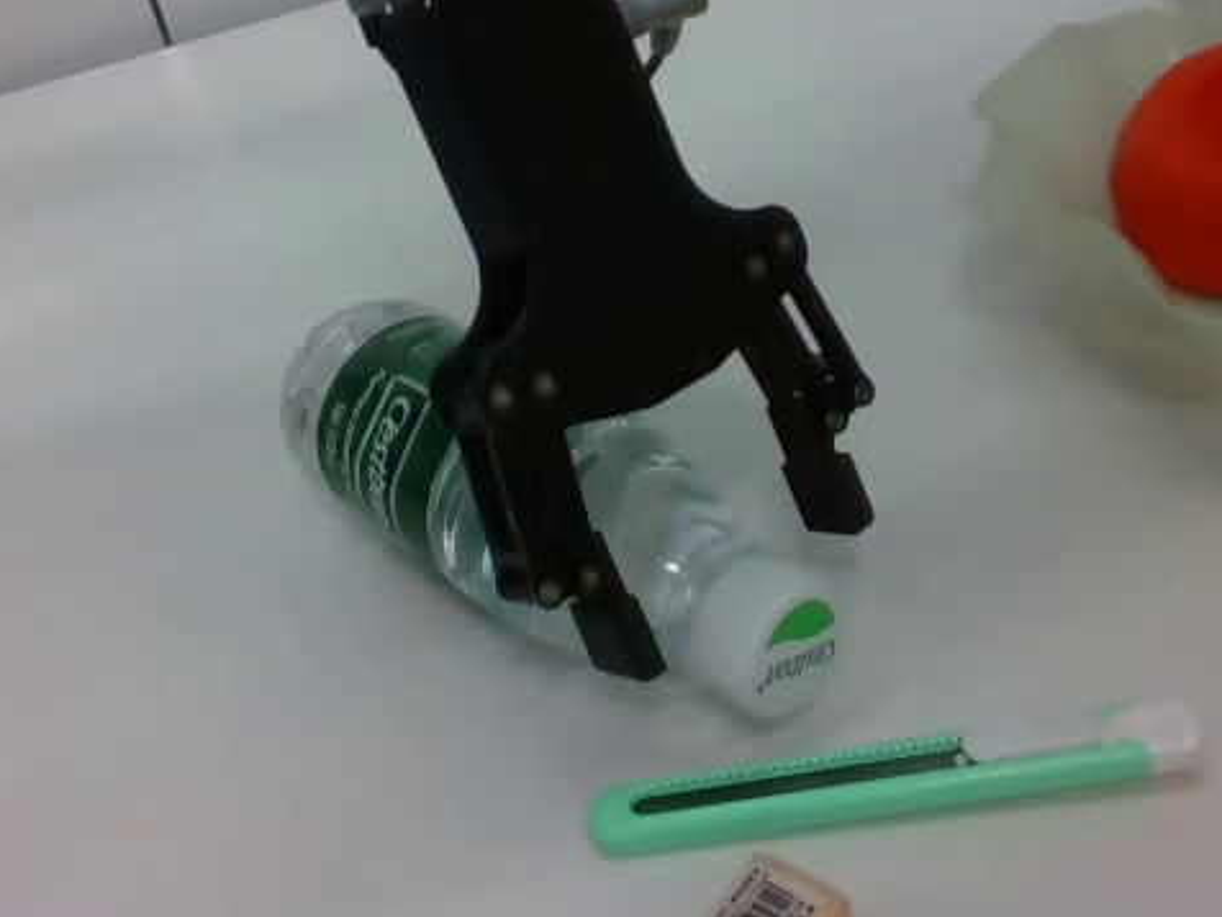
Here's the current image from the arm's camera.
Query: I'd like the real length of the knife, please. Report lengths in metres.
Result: 0.128 metres.
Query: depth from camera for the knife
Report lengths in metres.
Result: 0.326 metres or so.
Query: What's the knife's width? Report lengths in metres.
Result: About 0.016 metres, judging by the image.
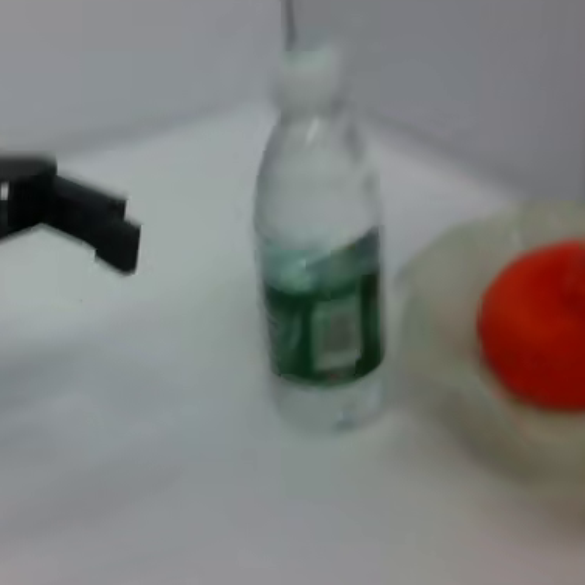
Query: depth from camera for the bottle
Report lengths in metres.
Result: 0.427 metres or so.
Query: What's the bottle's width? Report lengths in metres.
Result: About 0.057 metres, judging by the image.
